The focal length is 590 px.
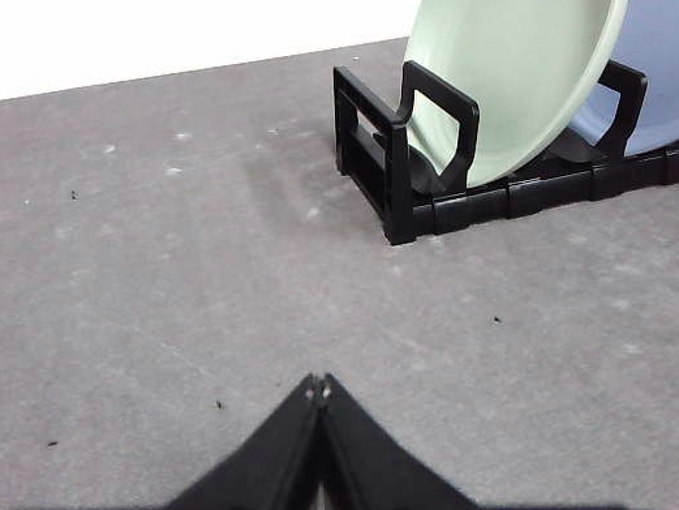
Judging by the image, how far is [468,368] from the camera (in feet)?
0.915

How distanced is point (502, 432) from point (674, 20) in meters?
0.325

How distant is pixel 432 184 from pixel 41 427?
10.10 inches

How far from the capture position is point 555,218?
387 millimetres

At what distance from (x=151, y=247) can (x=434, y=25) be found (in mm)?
269

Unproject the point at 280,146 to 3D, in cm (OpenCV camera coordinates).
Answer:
(-5.0, -9.2, 50.2)

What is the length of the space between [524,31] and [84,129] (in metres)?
0.396

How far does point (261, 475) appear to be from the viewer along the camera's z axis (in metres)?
0.085

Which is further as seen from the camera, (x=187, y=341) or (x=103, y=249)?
(x=103, y=249)

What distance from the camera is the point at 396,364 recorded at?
0.283 meters

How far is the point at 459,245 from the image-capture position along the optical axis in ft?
1.201

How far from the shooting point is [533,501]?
221 mm

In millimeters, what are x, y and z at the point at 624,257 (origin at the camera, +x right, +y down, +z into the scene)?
(163, 2, 347)

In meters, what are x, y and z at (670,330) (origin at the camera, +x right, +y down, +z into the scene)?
(0.161, 0.037, 0.294)

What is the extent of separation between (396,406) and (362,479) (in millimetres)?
181

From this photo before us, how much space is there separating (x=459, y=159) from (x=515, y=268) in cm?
7.7

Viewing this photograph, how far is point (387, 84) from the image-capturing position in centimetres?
61.8

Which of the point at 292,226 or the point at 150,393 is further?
the point at 292,226

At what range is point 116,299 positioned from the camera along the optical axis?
0.334 meters

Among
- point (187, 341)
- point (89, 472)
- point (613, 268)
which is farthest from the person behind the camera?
point (613, 268)

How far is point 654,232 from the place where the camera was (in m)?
0.367

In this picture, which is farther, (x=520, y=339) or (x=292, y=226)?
(x=292, y=226)

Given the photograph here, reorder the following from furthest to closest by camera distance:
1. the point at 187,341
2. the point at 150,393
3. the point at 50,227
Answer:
the point at 50,227 → the point at 187,341 → the point at 150,393
